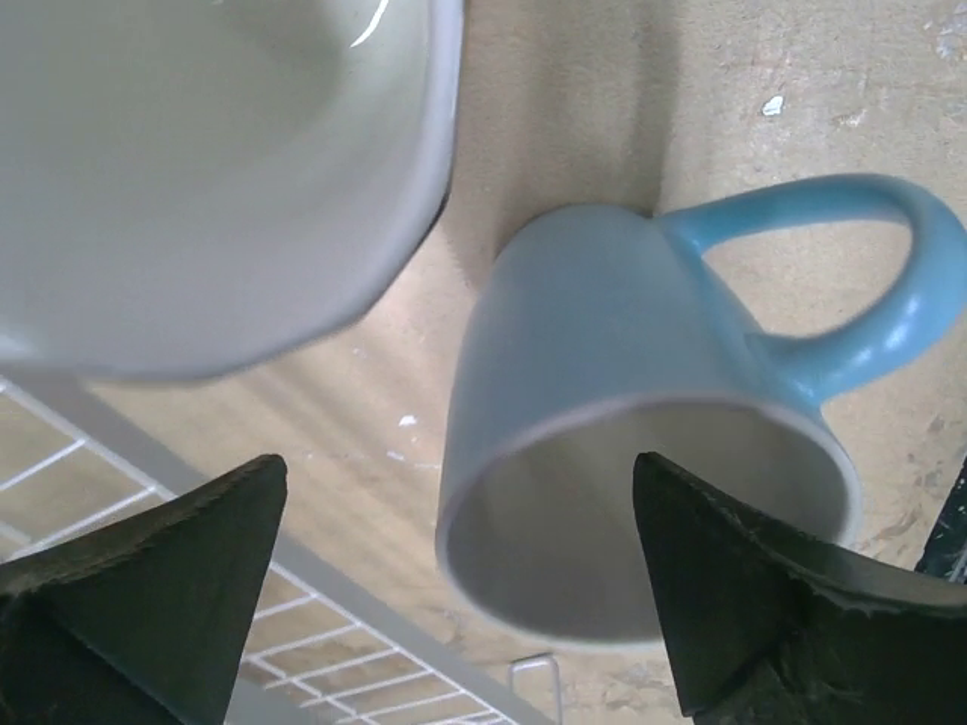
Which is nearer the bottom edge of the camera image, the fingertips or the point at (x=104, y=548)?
the point at (x=104, y=548)
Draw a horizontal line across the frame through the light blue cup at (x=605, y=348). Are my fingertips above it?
no
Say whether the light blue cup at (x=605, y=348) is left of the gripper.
no
